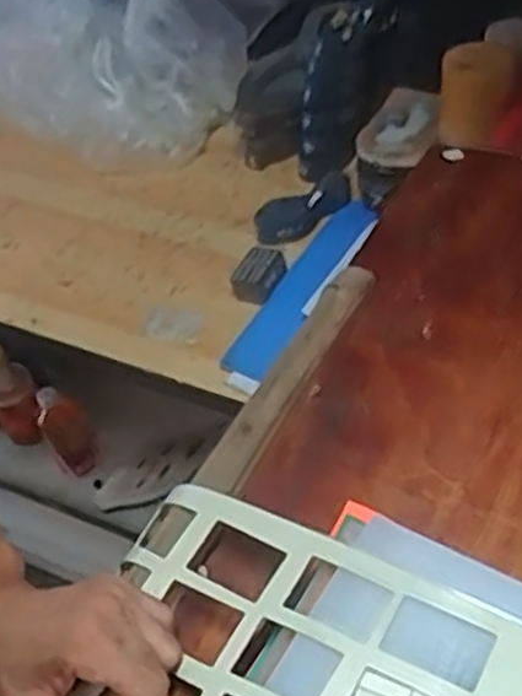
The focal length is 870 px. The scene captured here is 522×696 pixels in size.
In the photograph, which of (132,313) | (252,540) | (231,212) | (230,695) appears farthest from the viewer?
(231,212)

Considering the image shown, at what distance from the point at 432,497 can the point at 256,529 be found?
129mm

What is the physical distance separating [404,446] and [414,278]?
17.9 centimetres

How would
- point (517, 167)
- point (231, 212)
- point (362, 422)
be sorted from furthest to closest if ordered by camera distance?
point (231, 212) > point (517, 167) > point (362, 422)

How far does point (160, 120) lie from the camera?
4.095ft

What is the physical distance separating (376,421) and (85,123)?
30.82 inches

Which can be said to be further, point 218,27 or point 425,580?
point 218,27

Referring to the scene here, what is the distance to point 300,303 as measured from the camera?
101.7cm

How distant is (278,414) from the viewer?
0.616m

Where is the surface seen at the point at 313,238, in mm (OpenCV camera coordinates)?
(67, -136, 1105)

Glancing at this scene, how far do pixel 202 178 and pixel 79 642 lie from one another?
0.878m

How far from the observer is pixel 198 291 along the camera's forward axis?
1072 millimetres

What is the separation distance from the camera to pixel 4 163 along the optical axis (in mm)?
1278

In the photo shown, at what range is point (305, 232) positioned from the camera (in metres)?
1.115

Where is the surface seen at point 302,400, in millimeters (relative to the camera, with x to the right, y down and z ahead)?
(31, 39, 636)

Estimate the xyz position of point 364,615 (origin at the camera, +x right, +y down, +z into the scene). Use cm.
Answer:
(5.8, 15.0, 47.3)

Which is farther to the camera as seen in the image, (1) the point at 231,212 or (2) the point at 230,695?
(1) the point at 231,212

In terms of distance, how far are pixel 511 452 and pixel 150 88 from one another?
2.789 feet

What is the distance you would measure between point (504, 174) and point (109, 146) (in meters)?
0.616

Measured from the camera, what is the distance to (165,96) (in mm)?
1243

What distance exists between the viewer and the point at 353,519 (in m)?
0.559

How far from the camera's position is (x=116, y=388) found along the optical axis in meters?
1.583

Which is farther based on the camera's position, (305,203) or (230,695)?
(305,203)
